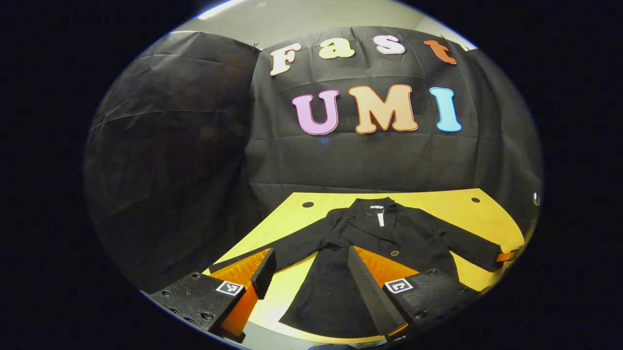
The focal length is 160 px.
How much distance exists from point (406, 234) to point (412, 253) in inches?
2.86

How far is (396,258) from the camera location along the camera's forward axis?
266 mm

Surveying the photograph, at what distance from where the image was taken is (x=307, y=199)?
69.2cm

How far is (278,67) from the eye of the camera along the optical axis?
2.621ft

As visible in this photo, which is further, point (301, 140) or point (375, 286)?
point (301, 140)

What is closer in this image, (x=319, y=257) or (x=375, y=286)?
(x=375, y=286)

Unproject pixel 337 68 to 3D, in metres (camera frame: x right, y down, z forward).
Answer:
(0.146, -0.699, 0.660)

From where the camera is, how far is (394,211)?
1.450 ft

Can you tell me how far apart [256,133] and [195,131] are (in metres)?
0.439

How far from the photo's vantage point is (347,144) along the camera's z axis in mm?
789

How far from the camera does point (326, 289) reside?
0.230m

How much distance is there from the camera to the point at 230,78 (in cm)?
67.6

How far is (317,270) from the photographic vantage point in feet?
0.956

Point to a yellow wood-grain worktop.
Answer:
(452, 206)

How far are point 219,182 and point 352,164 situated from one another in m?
0.749

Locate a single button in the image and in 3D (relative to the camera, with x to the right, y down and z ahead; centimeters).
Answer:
(394, 252), at (19.9, 20.6, 28.5)

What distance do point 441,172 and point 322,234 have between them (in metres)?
0.722

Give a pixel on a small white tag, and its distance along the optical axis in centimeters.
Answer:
(380,218), 43.4 centimeters

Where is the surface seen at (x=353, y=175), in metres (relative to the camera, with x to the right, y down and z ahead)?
(0.232, -0.005, 0.823)

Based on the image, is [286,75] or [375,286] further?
[286,75]

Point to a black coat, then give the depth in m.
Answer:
(370, 242), 0.346 m
